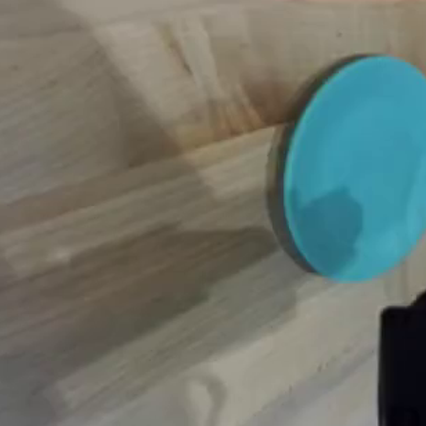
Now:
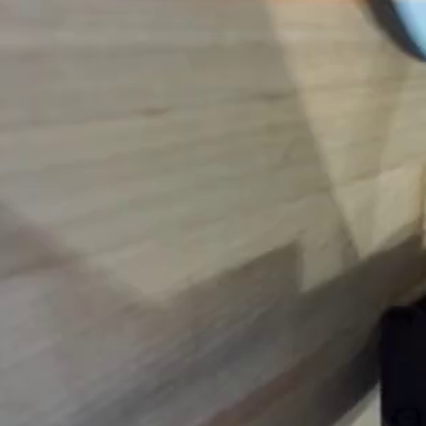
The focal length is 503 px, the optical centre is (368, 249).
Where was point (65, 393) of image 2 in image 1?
out of view
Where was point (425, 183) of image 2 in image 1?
[171, 39]
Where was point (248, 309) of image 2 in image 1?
out of view
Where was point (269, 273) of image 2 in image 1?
out of view
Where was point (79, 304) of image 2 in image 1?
out of view
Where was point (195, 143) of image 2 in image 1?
out of view
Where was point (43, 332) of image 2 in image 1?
out of view
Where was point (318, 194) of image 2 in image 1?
[15, 38]
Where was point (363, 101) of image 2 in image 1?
out of view
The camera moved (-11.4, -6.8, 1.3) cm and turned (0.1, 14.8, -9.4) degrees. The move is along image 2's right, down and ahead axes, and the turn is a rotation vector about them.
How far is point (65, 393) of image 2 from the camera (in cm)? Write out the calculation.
In image 1: out of view, so can't triangulate
Depth by eye ≈ 7.3 cm
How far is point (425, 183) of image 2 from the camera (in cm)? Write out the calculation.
In image 1: (171, 39)
Lens distortion: small
Without the rotation = (171, 39) rotated by (-0.1, -14.8, 9.4) degrees = (46, -35)
Shift in x = 46 − 425 = -379 px
Pixels from centre = 46 − 368 = -322 px
Depth = (focal length × move right − pixels from centre × move ahead) ÷ shift = (503 × (-11.4) − (-322) × 1.3) ÷ (-379) = (-5734.2 − (-418.6)) ÷ (-379) = -5315.6 ÷ (-379) = 14.0 cm
